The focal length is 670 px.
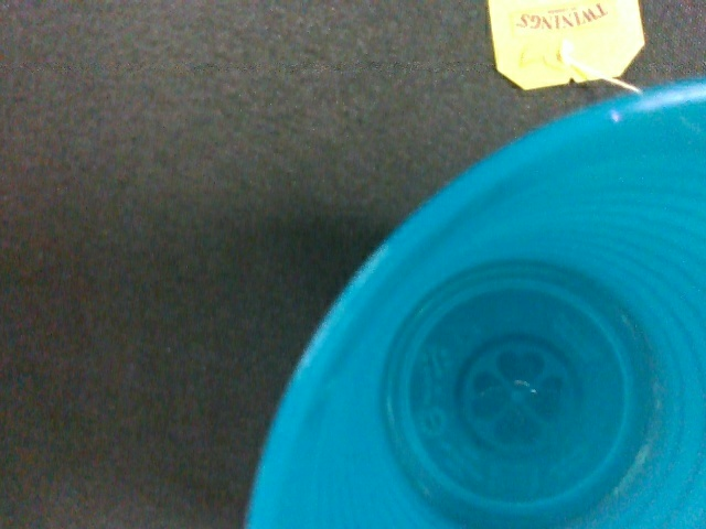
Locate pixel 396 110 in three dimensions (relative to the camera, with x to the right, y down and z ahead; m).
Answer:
(0.008, -0.031, 0.133)

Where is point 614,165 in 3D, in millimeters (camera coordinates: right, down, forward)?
(25, -9, 64)

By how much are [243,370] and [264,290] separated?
0.017m

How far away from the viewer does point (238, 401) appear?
133 millimetres

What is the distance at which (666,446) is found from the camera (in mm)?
123

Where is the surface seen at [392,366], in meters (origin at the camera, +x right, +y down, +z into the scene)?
(0.007, 0.020, 0.131)

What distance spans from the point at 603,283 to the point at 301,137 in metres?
0.064

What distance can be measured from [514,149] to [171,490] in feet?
0.364

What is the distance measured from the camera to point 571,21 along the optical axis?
0.132 meters

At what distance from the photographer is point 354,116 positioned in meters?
0.133

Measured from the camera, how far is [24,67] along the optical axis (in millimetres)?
134

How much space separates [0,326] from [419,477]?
0.088 meters

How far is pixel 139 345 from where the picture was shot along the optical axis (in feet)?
0.439

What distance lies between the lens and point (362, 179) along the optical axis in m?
0.133

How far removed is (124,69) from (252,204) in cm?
3.7

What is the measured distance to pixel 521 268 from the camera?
0.130 metres

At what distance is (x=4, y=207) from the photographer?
13.4 centimetres
